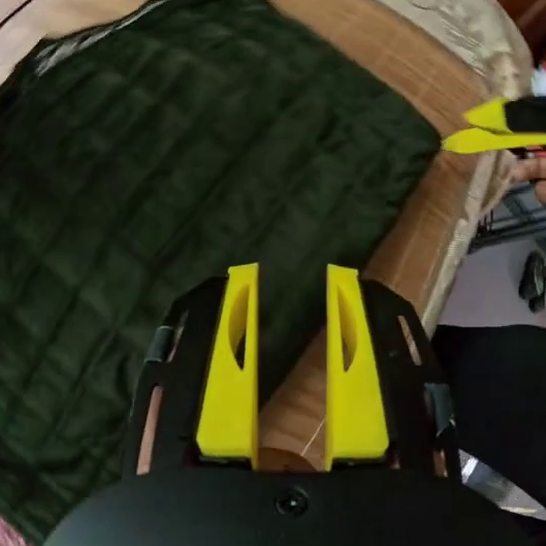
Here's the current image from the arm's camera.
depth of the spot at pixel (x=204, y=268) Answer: 19.3cm.
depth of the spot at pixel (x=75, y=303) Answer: 17.4cm.
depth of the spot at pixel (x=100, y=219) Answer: 18.2cm.
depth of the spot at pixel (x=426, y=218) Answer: 26.2cm.
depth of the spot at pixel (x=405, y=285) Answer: 25.0cm.
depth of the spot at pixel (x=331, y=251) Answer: 21.1cm.
